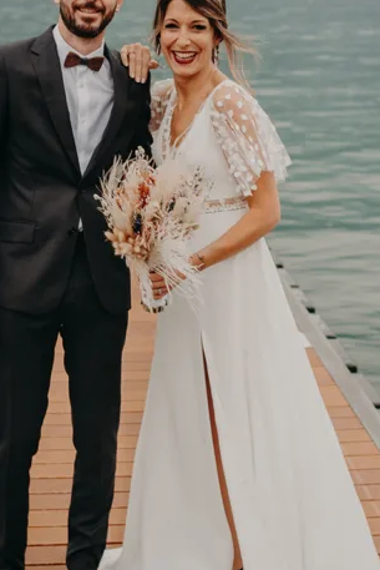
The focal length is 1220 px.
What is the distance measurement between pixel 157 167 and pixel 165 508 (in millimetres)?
974

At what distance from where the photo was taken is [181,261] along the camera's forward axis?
3.04 meters

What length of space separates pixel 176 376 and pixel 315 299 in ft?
26.2

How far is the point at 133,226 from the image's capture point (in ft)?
9.71

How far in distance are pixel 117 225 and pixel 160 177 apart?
157mm

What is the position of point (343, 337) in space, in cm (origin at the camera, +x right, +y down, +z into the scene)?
(125, 42, 1000)

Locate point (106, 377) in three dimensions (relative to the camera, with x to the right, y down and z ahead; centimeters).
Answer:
(-23, 25, 336)

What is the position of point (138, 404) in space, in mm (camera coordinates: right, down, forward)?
(-224, 523, 5389)

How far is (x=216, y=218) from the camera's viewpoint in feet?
10.5

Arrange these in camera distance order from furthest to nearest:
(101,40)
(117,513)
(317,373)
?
(317,373), (117,513), (101,40)

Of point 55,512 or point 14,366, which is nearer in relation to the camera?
point 14,366

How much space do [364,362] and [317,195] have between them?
8492mm

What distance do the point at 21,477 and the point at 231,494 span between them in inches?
22.6

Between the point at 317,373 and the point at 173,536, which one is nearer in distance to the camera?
the point at 173,536

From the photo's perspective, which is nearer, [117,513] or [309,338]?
[117,513]

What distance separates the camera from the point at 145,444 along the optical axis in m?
3.47

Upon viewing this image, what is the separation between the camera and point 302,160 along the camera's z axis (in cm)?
2178

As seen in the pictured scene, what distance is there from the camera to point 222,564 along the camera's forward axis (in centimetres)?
348

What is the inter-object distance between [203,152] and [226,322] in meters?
0.46

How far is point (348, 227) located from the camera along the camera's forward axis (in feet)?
49.0

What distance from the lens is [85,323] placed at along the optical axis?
3.25m

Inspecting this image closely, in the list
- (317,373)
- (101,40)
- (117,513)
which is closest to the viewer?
(101,40)

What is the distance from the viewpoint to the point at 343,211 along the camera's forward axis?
16.2m
